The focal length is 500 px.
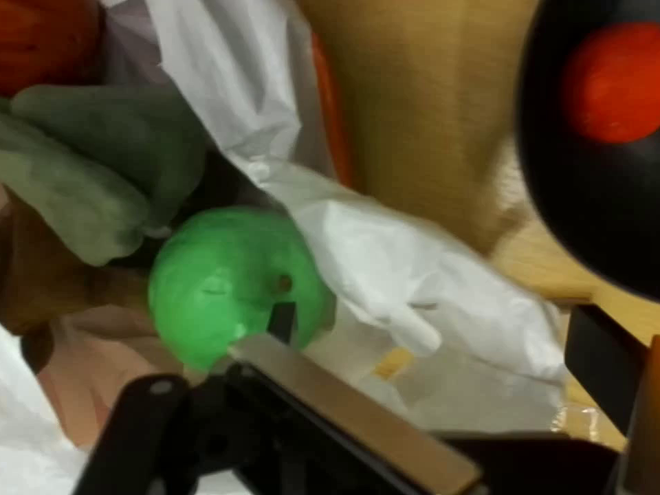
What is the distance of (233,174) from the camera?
0.805 feet

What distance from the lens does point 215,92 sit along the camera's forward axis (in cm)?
20.1

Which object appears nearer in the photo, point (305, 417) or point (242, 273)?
point (305, 417)

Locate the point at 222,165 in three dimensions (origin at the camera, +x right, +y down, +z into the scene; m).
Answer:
(-0.051, -0.039, 0.243)

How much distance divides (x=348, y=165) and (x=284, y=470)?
6.73 inches

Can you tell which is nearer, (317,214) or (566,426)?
(317,214)

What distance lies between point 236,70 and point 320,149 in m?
0.051

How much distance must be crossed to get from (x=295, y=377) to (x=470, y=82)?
18.0cm

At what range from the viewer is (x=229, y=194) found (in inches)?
9.86

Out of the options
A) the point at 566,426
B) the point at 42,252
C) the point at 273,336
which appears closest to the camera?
the point at 273,336

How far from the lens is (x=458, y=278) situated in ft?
0.567

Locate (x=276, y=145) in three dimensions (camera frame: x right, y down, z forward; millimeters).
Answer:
(-22, -43, 211)

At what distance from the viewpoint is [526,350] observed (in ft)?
0.562

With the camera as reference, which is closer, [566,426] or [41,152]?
[41,152]

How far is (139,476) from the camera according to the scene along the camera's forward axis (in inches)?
3.19

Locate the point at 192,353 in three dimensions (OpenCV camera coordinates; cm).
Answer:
(-5.5, 4.3, 20.4)

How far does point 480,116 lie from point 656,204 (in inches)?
3.41

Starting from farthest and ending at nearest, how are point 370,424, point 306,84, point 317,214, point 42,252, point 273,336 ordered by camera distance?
1. point 42,252
2. point 306,84
3. point 317,214
4. point 273,336
5. point 370,424

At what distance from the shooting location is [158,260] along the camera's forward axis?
8.45 inches

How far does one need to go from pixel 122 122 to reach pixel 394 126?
12.5 cm

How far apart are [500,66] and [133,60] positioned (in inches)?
6.65

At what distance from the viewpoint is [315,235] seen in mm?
188

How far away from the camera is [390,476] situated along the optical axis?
74 mm
